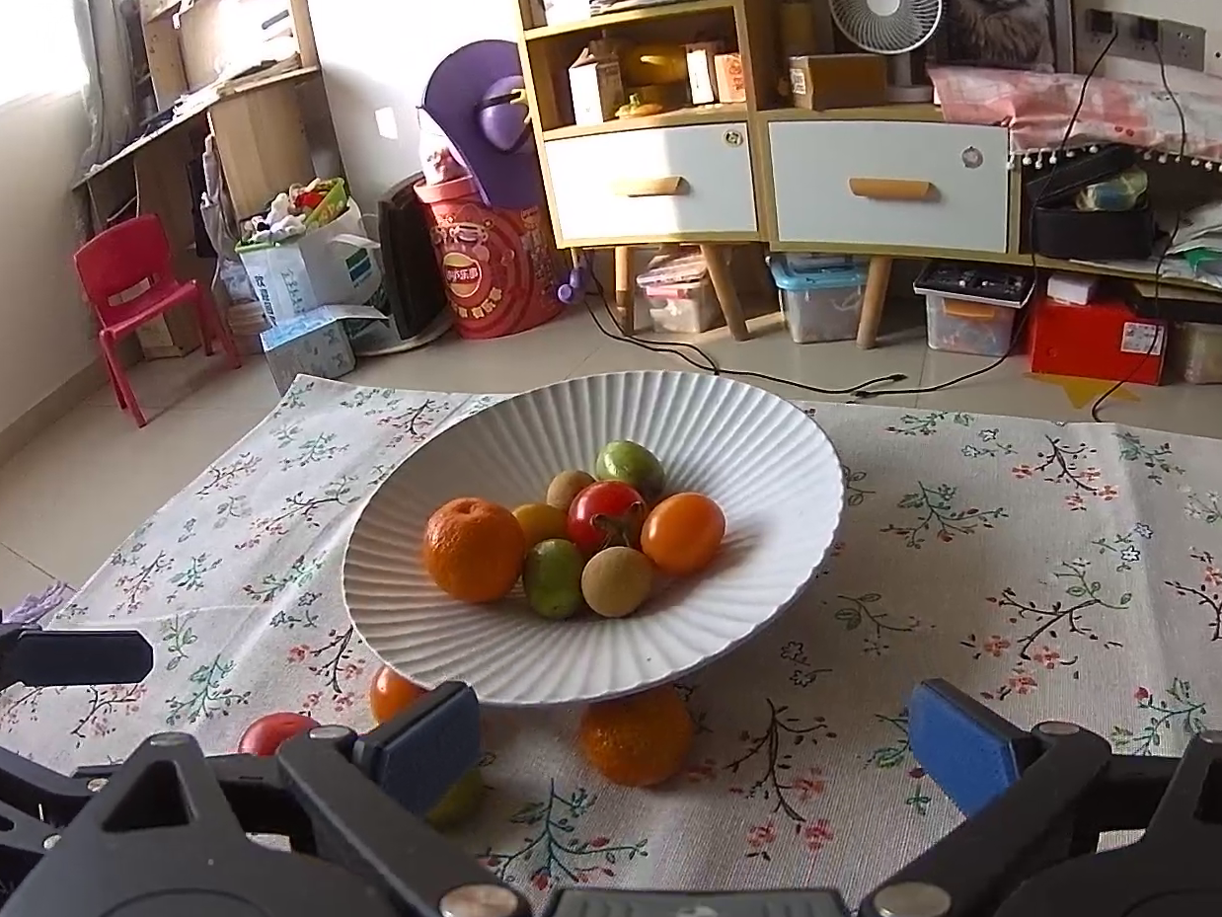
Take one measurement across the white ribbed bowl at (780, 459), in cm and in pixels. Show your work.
True size ≈ 20.2 cm
Edges: (346, 609), (842, 468)
Size in the image = sqrt((842 - 346)^2 + (609 - 468)^2) = 516 px
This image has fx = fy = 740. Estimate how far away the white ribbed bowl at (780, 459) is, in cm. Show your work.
Distance from the camera = focal length * true size / size in the image = 740 * 20.2 / 516 = 29.0 cm
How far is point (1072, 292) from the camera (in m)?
0.984
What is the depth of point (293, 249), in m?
1.360
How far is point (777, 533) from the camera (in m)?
0.282
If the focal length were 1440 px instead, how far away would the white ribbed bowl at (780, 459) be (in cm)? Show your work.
Distance from the camera = focal length * true size / size in the image = 1440 * 20.2 / 516 = 56.4 cm
